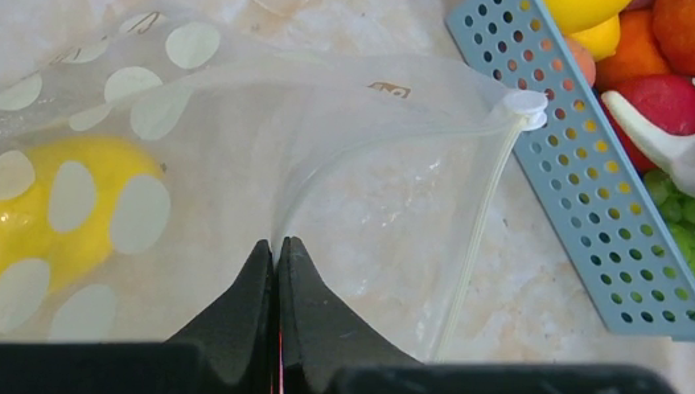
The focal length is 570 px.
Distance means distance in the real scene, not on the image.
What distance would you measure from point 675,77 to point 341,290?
296 mm

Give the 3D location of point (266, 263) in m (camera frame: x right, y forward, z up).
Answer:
(-0.018, 0.125, -0.015)

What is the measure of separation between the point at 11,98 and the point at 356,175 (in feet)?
0.675

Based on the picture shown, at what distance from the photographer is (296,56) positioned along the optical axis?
0.370 meters

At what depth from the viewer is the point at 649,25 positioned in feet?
1.507

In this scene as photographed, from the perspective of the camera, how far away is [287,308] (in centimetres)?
9.9

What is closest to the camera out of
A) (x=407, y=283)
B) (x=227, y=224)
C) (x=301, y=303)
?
(x=301, y=303)

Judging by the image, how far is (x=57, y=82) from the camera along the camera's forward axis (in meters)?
0.290

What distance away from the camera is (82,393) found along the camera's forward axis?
31 mm

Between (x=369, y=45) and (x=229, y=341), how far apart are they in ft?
1.150

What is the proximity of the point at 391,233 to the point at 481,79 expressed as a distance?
5.55 inches

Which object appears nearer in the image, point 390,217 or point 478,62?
point 390,217

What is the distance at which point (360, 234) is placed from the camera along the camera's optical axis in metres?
0.361

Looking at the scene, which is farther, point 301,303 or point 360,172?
point 360,172

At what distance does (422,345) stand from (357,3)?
0.239 meters

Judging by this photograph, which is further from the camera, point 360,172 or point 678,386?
point 678,386

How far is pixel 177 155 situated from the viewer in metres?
0.306

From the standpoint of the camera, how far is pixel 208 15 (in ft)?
1.151

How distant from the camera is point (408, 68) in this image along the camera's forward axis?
16.14 inches

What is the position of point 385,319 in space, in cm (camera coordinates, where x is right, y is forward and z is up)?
(2.1, 35.3, -7.4)

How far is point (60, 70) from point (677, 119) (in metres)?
0.408

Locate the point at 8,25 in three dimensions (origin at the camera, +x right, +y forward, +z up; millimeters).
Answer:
(-186, 290, 94)

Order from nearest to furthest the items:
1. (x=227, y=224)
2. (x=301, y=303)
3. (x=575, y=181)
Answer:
(x=301, y=303)
(x=227, y=224)
(x=575, y=181)
